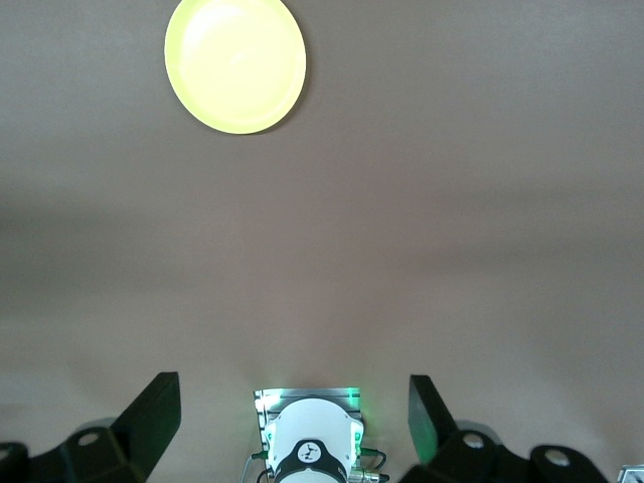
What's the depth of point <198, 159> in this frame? 0.573 m
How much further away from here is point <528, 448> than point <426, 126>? 0.214 m
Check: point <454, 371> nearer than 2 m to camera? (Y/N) Y
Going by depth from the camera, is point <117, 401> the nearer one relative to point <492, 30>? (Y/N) N
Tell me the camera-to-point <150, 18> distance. 0.507 m
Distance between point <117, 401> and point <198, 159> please 0.507 m
